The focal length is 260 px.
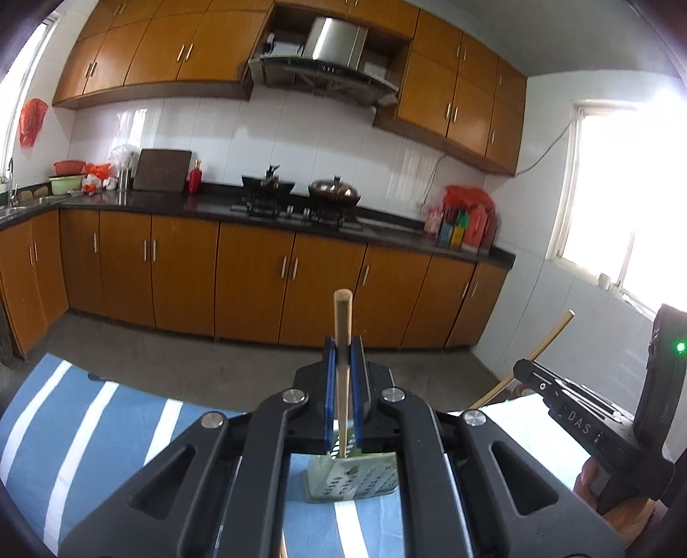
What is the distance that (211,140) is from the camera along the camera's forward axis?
1479 millimetres

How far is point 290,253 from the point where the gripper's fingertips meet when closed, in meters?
1.239

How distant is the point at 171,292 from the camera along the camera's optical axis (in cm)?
123.7

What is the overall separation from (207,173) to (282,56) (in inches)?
37.31

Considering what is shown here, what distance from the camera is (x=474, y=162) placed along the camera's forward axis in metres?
1.831

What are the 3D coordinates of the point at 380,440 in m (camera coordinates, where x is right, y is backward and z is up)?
(0.010, -0.062, -0.044)

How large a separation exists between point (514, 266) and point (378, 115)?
59.34 inches

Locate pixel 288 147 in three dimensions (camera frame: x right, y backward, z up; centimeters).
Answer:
(-37.5, -163.3, 91.6)

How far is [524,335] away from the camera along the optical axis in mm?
1529

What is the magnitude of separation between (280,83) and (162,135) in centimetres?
91.8

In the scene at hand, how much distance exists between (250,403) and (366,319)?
0.841 m

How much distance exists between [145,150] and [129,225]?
730 millimetres

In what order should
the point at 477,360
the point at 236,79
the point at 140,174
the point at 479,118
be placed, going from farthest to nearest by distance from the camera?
the point at 477,360 > the point at 479,118 > the point at 140,174 > the point at 236,79

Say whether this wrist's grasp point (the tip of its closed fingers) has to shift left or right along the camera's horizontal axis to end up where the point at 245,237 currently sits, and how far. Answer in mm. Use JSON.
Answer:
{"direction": "left", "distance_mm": 483}

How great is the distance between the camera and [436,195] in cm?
201.2

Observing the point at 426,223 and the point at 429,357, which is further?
the point at 426,223

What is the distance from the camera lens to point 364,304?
1552 millimetres

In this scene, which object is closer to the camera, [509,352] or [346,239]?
[346,239]

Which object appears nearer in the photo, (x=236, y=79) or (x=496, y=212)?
(x=236, y=79)

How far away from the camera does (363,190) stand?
187.0 centimetres

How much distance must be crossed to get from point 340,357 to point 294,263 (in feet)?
4.159

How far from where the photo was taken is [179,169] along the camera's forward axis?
1433 millimetres

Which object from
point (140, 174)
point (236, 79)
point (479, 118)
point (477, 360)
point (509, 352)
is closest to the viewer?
point (236, 79)

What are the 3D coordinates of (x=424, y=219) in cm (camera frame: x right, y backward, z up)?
(67.5, -207.1, 50.2)

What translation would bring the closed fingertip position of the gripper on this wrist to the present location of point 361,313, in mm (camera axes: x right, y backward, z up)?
(111, -1441, -165)

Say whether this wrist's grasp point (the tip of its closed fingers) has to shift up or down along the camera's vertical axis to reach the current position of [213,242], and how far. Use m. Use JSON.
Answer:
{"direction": "up", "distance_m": 0.223}

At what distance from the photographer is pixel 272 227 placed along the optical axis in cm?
125.6
